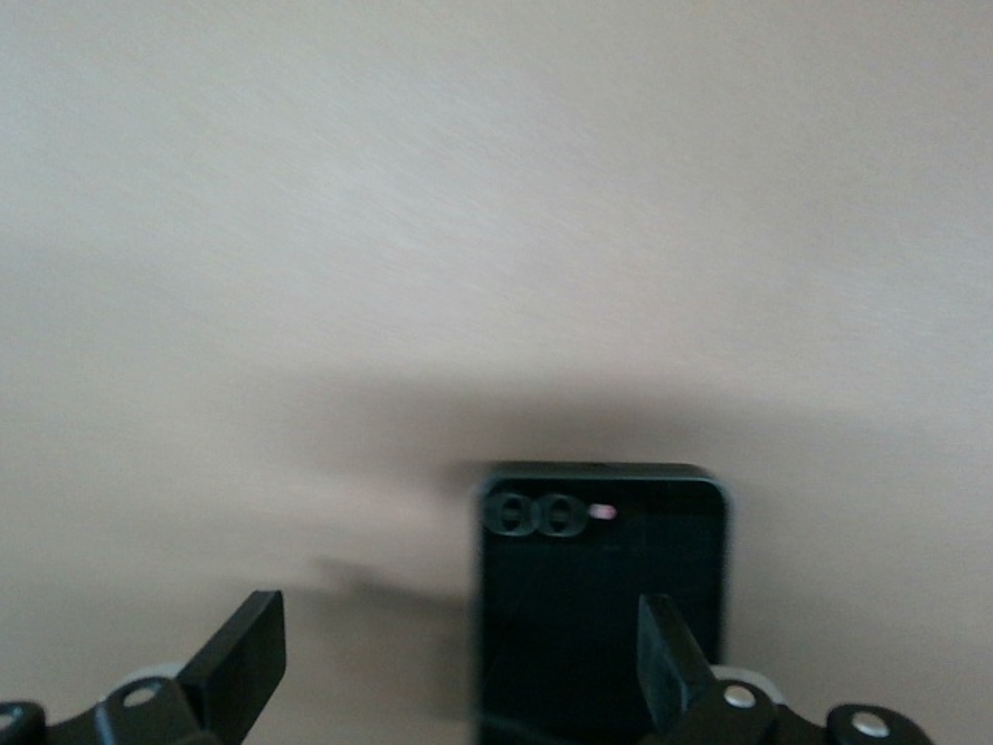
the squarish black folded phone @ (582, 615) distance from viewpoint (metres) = 0.15
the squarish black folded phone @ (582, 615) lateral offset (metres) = right 0.03
